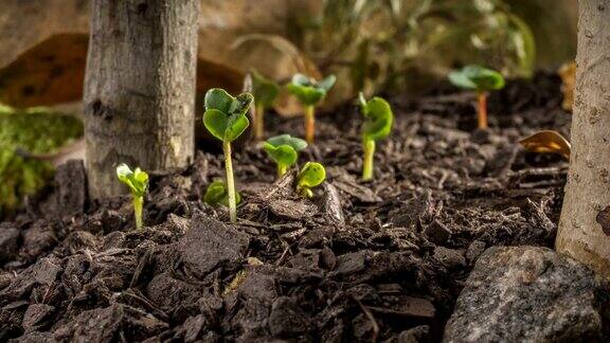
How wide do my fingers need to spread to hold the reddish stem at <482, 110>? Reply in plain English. Looks like 0.2 in.
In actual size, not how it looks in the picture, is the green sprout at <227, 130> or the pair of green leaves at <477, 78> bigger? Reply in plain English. my pick is the green sprout
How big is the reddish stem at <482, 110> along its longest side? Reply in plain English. Probably 0.8 in.
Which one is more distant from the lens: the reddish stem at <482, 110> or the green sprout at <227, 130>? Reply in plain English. The reddish stem is further.
